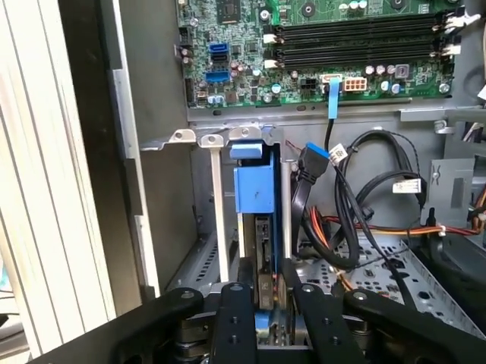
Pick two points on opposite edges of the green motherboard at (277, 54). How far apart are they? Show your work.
Real size ≈ 23.9 cm
Edges: (179, 54), (453, 54)
Size in pixels = 453 - 179 = 274 px
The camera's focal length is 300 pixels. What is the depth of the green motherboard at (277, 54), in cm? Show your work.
Depth = focal length × real size / size in pixels = 300 × 23.9 / 274 = 26.2 cm
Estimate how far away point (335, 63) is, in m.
0.27
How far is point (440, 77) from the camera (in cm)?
26.6
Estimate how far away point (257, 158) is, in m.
0.16
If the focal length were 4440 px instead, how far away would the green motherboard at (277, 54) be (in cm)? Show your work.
Depth = focal length × real size / size in pixels = 4440 × 23.9 / 274 = 387.3 cm
